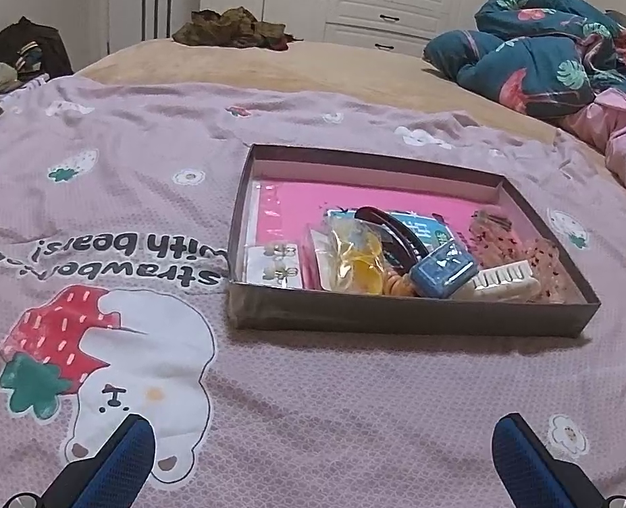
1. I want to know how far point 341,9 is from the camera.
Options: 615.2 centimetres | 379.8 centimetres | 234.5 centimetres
234.5 centimetres
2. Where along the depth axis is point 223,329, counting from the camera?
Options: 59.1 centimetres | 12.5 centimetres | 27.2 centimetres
27.2 centimetres
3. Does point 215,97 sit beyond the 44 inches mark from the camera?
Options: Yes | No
No
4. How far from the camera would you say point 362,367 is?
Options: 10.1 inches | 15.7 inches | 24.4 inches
10.1 inches
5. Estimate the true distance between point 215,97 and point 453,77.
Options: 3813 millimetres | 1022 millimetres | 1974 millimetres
1022 millimetres
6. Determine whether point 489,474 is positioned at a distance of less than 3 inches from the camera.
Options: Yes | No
No
